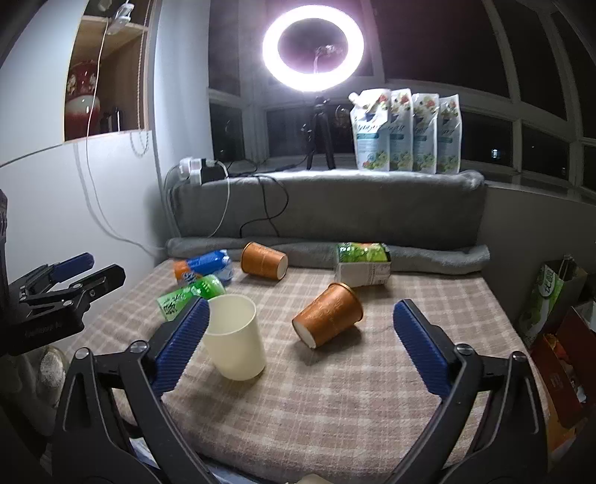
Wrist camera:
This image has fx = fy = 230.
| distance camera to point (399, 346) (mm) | 271 |
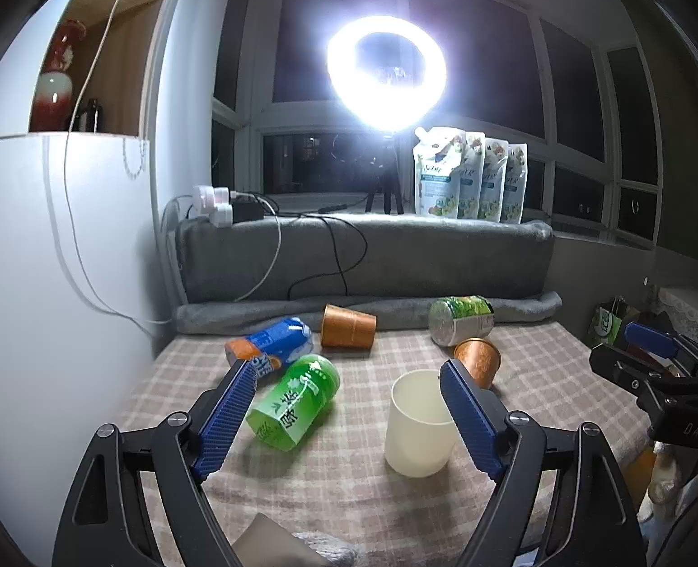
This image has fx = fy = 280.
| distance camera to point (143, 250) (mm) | 423 |
